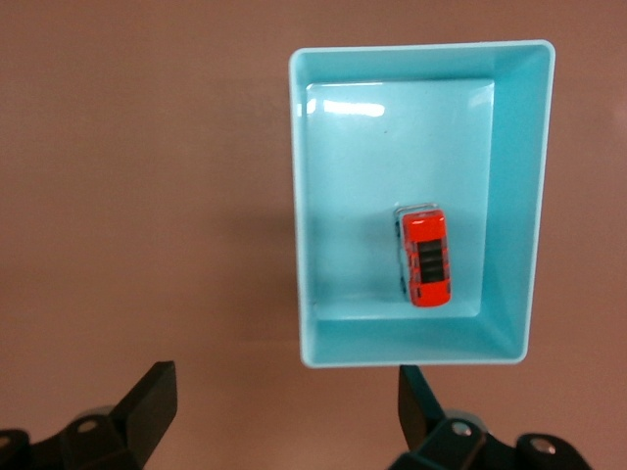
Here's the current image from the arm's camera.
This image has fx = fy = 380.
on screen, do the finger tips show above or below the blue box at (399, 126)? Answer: below
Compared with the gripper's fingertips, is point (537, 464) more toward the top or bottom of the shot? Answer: bottom
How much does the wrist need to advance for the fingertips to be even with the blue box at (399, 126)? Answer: 30.3 centimetres
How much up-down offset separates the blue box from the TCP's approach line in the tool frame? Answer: up: 15.6 centimetres
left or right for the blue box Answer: right
